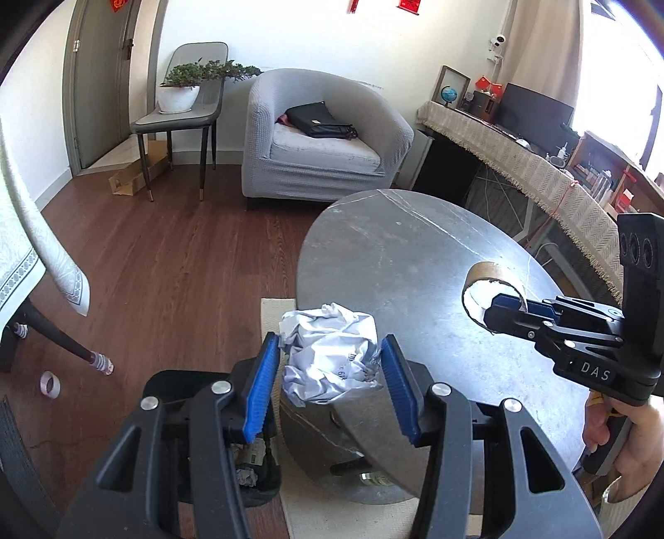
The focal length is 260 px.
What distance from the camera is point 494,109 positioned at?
3.958 feet

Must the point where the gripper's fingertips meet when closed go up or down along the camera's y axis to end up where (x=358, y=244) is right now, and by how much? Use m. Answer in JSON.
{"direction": "up", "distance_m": 0.068}

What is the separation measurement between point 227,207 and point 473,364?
47.29 inches

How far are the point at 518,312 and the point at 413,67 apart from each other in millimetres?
1731

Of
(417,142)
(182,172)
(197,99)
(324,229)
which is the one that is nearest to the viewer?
(324,229)

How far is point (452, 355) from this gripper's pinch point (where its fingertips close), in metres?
0.130

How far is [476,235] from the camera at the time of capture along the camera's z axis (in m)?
0.374

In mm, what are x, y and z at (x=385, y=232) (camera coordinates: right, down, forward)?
(67, -51, 302)

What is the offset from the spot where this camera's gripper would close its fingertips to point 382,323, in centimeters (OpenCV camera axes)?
(4.3, 0.5, 7.5)

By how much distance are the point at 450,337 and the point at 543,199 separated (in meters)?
0.943

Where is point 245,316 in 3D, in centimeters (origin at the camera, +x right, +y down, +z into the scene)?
(-26.4, 13.0, 76.5)

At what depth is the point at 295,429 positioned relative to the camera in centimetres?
45.2

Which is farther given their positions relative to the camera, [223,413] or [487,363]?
[487,363]

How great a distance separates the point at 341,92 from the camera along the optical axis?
3.735 ft

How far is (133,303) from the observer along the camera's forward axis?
0.672 metres

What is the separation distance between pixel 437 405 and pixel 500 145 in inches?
50.56

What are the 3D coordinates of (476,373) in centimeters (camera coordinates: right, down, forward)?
(13.0, 8.8, 18.7)

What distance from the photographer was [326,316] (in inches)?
4.70

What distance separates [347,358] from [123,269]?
1.028 meters

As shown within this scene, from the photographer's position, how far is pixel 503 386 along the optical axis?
7.12 inches

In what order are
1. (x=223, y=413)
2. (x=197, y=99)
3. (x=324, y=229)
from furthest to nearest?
(x=197, y=99)
(x=324, y=229)
(x=223, y=413)

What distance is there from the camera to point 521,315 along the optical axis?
13.4 cm

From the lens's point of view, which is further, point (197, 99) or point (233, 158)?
point (233, 158)

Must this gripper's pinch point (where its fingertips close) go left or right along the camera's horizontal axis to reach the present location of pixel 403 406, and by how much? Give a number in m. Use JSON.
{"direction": "right", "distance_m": 0.026}

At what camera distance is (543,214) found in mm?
888

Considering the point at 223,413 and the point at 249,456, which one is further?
the point at 249,456
